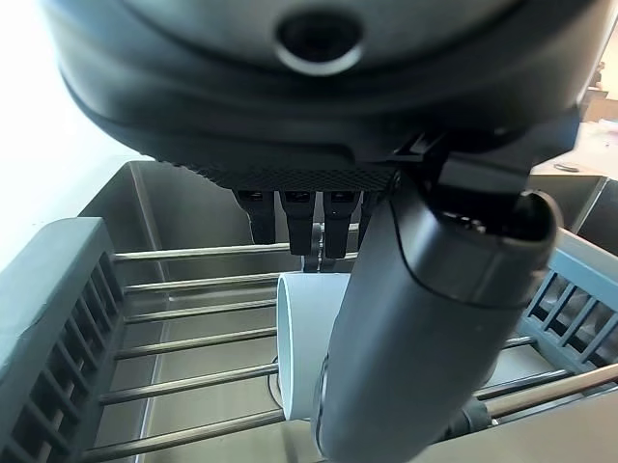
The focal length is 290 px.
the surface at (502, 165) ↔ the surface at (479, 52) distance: 1 in.
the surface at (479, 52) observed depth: 2 in.
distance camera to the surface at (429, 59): 2 in.
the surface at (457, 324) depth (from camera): 3 in.
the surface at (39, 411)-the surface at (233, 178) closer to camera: The surface at (233, 178).
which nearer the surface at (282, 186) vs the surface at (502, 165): The surface at (502, 165).
